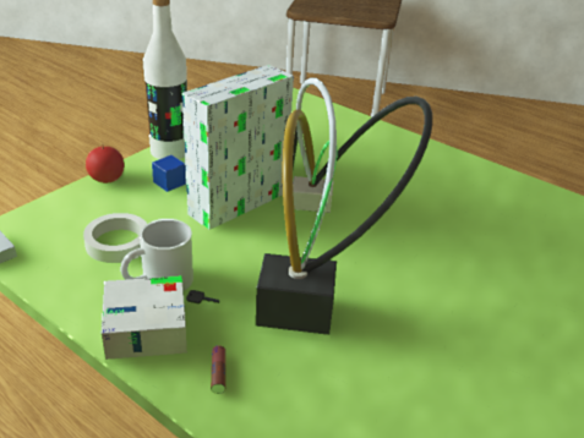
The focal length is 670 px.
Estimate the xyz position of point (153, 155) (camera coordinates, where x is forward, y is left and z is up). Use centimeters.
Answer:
(128.0, 26.8, 12.2)

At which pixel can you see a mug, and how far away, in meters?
(164,258), 0.918 meters

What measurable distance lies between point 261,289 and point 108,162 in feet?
1.447

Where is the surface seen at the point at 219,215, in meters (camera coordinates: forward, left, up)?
(1.094, 0.120, 0.005)

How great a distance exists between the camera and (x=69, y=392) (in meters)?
1.638

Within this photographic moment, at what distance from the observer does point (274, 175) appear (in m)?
1.149

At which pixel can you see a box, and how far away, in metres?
[235,143], 1.044 metres

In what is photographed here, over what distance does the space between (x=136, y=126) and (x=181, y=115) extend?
1.669 meters

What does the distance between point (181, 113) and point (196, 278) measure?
1.237 ft

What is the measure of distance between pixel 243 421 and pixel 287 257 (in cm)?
24.1

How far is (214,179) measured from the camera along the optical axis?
1046mm

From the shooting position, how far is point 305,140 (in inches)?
43.33

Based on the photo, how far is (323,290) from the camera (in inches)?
34.37

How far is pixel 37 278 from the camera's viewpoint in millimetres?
969

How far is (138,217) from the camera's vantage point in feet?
3.511

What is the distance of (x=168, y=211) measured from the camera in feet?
3.711
